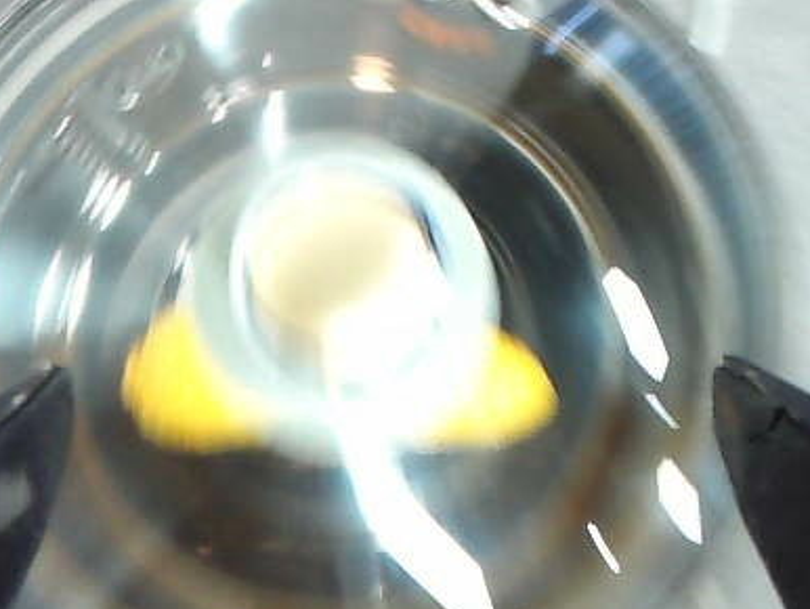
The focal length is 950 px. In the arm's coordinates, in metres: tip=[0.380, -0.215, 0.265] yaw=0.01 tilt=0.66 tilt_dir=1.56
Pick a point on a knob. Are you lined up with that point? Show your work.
Knob: at (338, 269)
Spot straight below the gripper: (391, 433)
Offset right in the image ≈ -0.011 m
Offset up in the image ≈ 0.031 m
Image right, in the arm's axes = (cos(yaw), sin(yaw)) = (cos(0.01), sin(0.01)) = (1.000, 0.010)
Image up, in the arm's axes = (-sin(yaw), cos(yaw)) = (-0.010, 1.000)
Move = offset right × image right + offset up × image up = -0.011 × (1.000, 0.010) + 0.031 × (-0.010, 1.000) = (-0.011, 0.031) m
Target = tip + move = (0.380, -0.215) + (-0.011, 0.031) = (0.369, -0.184) m
Distance to move = √((-0.011)² + 0.031²) = 0.033 m
Lined up (within 0.02 m)? 0.033 ≥ 0.02, so no
